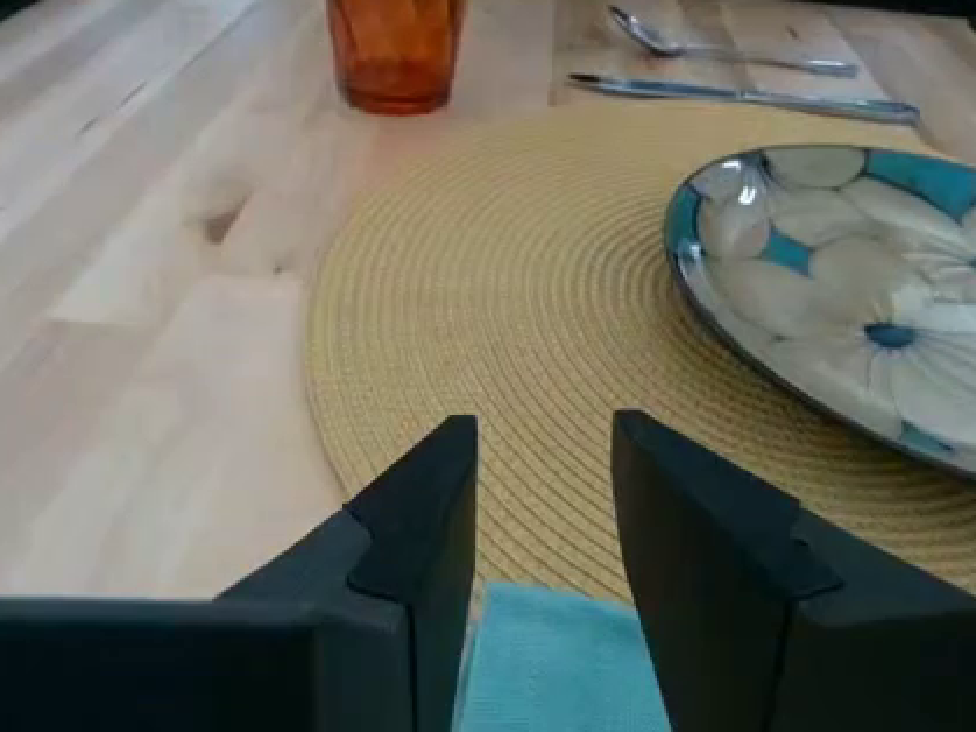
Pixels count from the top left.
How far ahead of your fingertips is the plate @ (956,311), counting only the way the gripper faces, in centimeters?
17.9 cm
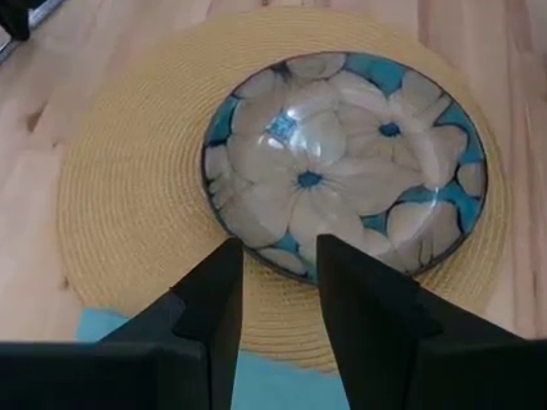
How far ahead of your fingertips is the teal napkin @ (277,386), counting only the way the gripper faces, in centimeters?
10.0 cm
